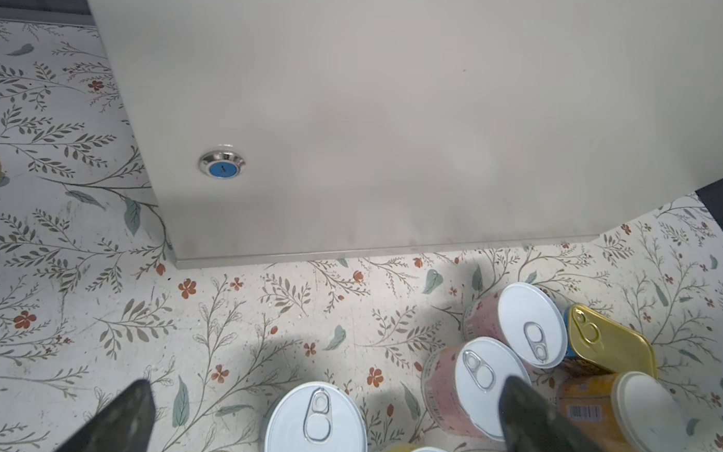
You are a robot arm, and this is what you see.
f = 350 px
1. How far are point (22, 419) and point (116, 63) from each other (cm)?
~28.1 centimetres
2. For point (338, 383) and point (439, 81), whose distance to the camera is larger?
Point (338, 383) is the farther one.
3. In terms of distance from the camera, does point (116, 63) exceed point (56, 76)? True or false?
False.
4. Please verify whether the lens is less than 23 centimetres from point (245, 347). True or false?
False.
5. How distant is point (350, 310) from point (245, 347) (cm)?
It's about 11.0 centimetres.
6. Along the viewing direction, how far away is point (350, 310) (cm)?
I'd say 37.0 centimetres.
